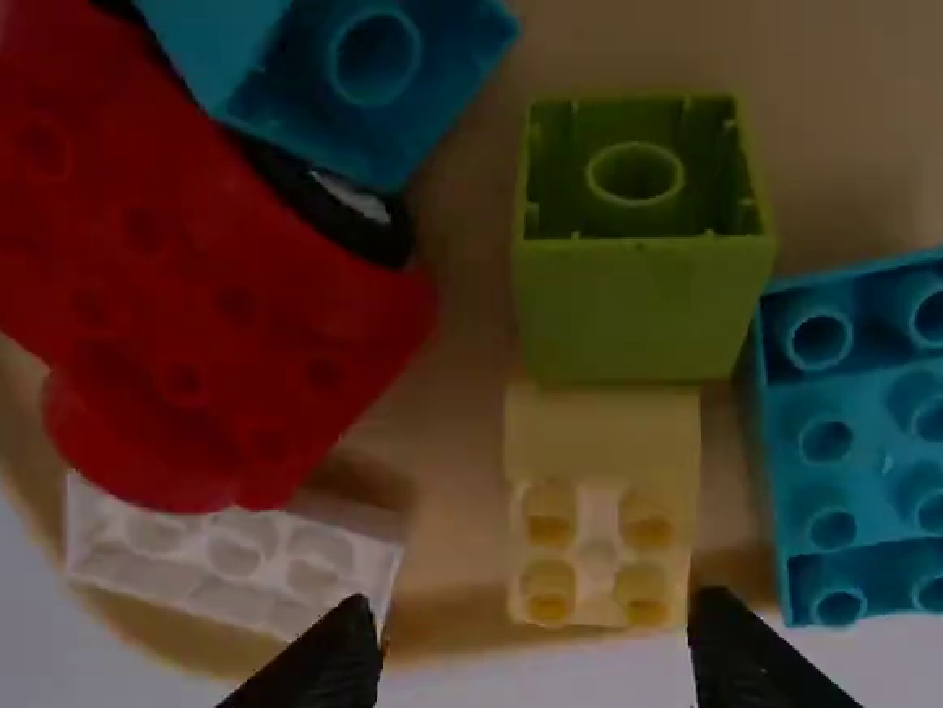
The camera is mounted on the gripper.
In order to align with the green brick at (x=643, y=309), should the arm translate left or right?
Right.

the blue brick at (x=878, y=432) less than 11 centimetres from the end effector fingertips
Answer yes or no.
Yes.

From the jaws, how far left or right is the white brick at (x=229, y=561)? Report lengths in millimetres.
59 millimetres to the left.

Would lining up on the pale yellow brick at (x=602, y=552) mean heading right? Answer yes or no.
Yes.

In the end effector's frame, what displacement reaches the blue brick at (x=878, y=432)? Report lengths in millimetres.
52 millimetres to the right; 25 millimetres up; 14 millimetres forward.

